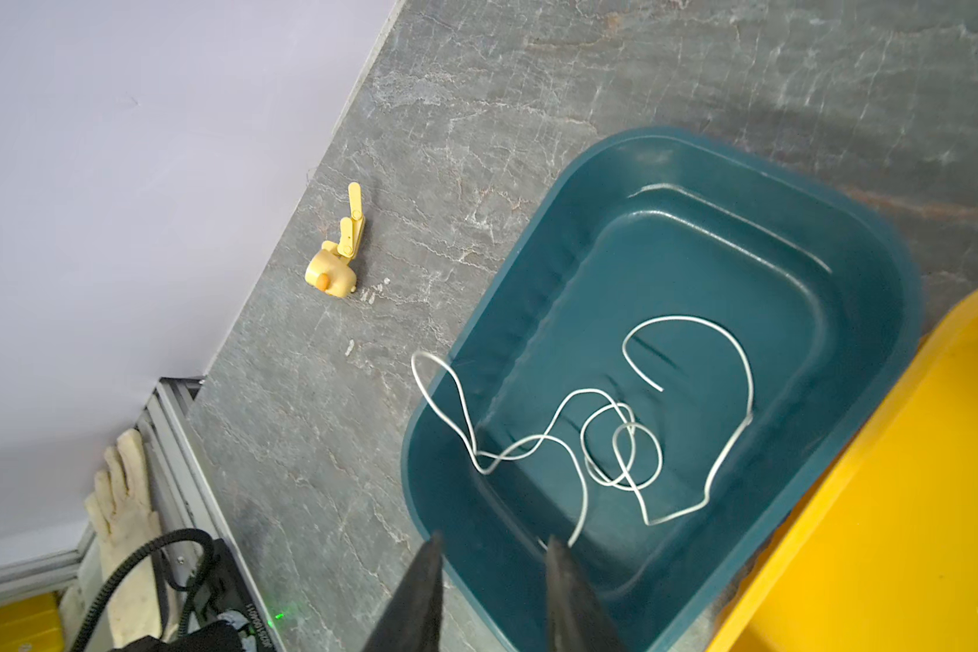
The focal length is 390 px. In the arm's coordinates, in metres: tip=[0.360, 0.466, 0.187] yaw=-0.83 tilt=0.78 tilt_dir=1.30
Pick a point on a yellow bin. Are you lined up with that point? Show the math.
Yellow bin: pixel (894, 598)
Spot straight below the gripper: (615, 469)
Gap right in the image ≈ 0.122 m
Gap up in the image ≈ -0.048 m
Image right, in the arm's axes = (cos(yaw), sin(yaw)) = (cos(-0.83), sin(-0.83)) = (0.675, -0.738)
Image up, in the arm's axes = (-sin(yaw), cos(yaw)) = (0.738, 0.675)
Move = gap right · image right + gap up · image up = 0.122 · (0.675, -0.738) + (-0.048) · (0.738, 0.675) = (0.047, -0.122) m
Goal = tip + move = (0.360, 0.466) + (0.047, -0.122) = (0.407, 0.344) m
Length of the move = √(0.047² + (-0.122)²) = 0.131 m
Lined up (within 0.02 m)? 0.131 ≥ 0.02, so no
